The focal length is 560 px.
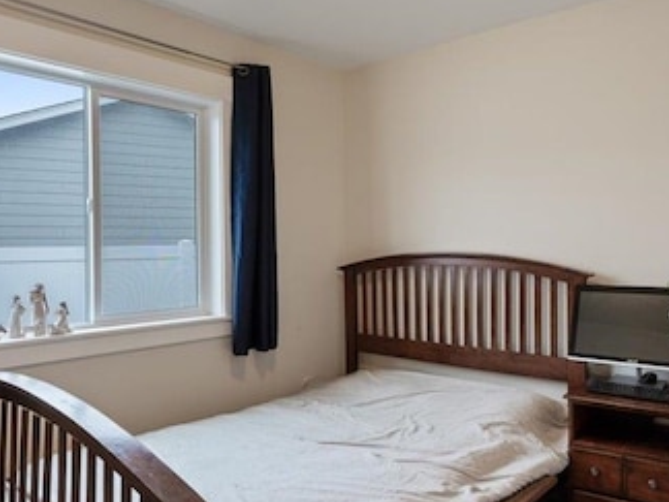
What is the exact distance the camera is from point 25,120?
9.02ft

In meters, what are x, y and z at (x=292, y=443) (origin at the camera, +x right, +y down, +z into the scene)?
(-0.16, 0.79, 2.34)

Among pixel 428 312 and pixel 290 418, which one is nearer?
pixel 290 418

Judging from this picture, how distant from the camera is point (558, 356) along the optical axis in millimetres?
2689

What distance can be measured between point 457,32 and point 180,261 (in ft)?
6.52

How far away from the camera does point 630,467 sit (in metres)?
2.09

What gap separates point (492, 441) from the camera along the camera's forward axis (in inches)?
87.6

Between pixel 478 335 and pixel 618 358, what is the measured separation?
0.83m

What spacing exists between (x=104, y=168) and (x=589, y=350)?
246cm

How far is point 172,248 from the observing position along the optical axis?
3.19 m

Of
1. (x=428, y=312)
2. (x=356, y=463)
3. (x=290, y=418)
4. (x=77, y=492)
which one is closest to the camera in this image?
(x=77, y=492)

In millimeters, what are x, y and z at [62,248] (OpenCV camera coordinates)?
(-1222, -3, 2822)

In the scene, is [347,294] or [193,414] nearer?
[193,414]

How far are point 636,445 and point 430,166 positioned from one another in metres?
1.90

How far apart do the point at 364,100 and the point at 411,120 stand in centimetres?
43

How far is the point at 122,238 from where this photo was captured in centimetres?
300

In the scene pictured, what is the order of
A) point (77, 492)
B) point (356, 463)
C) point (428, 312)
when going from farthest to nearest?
point (428, 312)
point (356, 463)
point (77, 492)

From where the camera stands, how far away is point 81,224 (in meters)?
2.88

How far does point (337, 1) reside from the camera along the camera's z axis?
9.21ft

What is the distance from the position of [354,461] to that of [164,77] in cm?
207

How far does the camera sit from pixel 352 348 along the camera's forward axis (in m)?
3.65

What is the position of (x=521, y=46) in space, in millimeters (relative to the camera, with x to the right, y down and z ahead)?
(1010, -1089, 2923)

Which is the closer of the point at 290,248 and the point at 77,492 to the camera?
the point at 77,492
